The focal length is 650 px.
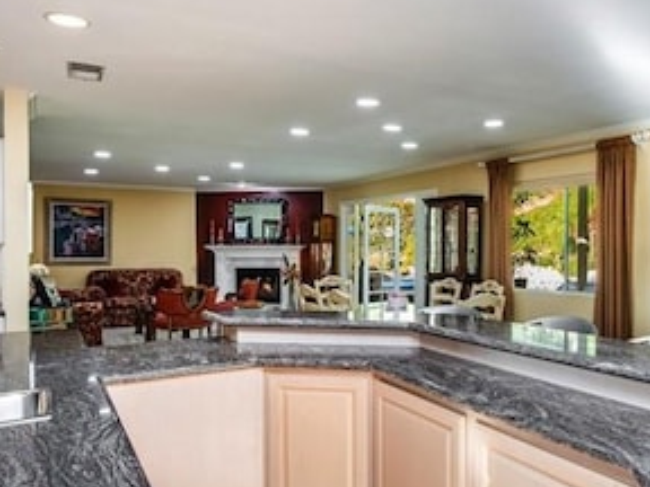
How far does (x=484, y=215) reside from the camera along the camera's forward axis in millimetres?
7252

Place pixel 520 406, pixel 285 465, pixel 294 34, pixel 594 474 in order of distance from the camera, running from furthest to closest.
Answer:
pixel 294 34 > pixel 285 465 > pixel 520 406 > pixel 594 474

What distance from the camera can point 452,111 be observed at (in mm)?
5057

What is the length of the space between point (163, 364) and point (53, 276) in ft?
30.6

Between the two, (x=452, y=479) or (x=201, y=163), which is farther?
(x=201, y=163)

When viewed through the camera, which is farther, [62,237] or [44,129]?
[62,237]

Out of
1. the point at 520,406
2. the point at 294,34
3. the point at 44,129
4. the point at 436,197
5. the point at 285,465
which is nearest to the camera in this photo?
the point at 520,406

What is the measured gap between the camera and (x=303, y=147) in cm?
715

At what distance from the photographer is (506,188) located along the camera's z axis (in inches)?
265

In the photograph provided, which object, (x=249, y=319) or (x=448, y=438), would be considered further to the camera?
(x=249, y=319)

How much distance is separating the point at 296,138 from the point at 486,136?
187 centimetres

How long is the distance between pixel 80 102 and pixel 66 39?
160cm

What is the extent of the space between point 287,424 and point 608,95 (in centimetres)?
321

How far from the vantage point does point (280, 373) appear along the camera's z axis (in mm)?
2772

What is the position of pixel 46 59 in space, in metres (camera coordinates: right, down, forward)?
(-1.54, -1.04, 4.09)

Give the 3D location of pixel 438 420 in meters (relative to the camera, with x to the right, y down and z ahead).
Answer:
(0.40, 0.61, 2.16)

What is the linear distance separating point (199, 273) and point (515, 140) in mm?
7183

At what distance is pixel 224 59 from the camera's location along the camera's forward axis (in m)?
3.92

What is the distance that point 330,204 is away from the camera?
452 inches

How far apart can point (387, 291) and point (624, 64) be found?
725cm

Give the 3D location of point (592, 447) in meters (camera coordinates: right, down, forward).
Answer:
(0.65, 0.50, 1.47)

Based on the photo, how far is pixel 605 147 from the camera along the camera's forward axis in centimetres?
537

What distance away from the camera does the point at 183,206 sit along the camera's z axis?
12.0m
